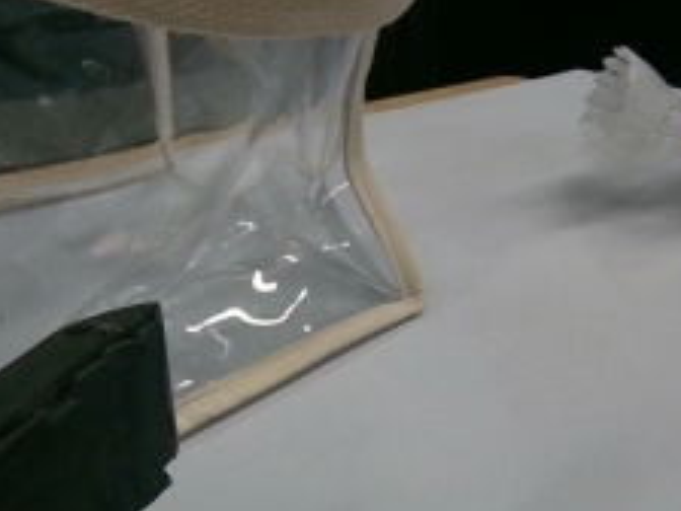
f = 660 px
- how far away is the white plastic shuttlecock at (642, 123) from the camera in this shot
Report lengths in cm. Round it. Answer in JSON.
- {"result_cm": 35}
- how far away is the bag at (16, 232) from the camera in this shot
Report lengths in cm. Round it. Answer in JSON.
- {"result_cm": 34}
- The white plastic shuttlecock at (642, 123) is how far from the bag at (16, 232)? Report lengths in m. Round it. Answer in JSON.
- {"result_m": 0.33}
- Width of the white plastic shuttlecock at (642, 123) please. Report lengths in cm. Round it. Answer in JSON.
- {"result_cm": 6}
